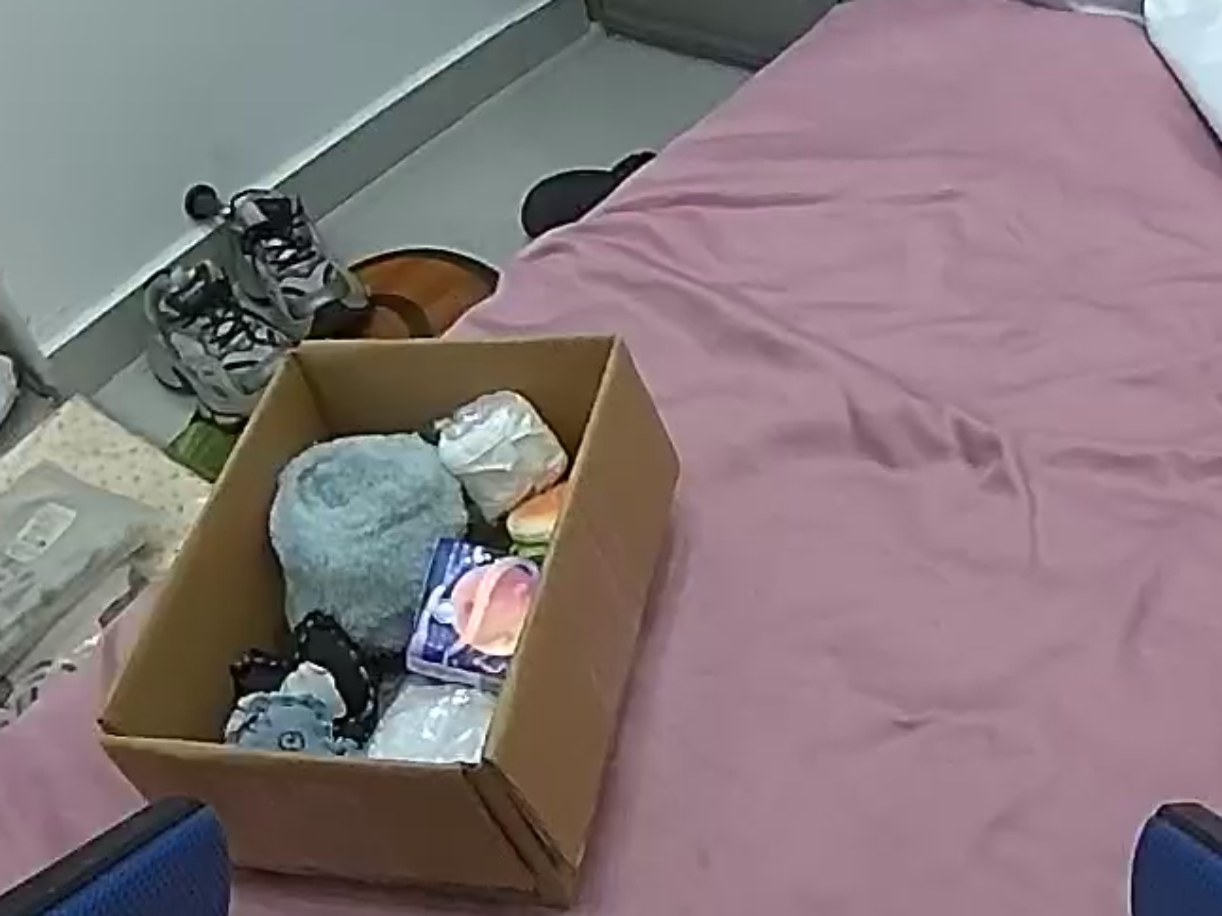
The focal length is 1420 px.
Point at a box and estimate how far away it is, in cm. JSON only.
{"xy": [505, 824], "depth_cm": 43.0}
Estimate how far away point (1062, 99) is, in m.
0.75
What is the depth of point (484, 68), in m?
1.82
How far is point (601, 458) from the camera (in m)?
0.50
